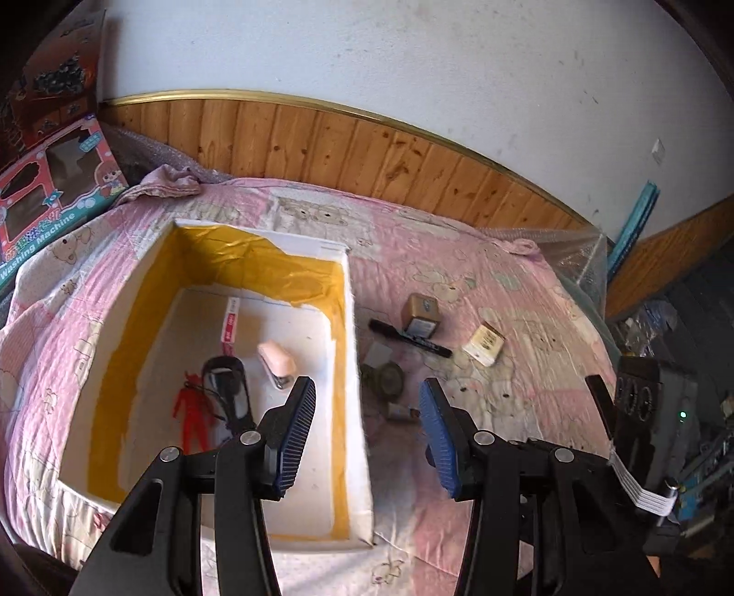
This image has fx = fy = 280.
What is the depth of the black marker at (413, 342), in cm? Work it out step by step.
True span ≈ 13.7 cm
Opposite edges: (368, 323), (450, 357)
Apparent span = √((450 − 368)² + (357 − 323)²) = 89 px
Depth = focal length × true span / apparent span = 280 × 13.7 / 89 = 43.1 cm
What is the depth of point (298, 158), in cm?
58.4
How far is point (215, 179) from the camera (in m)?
0.563
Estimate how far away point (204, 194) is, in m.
0.522
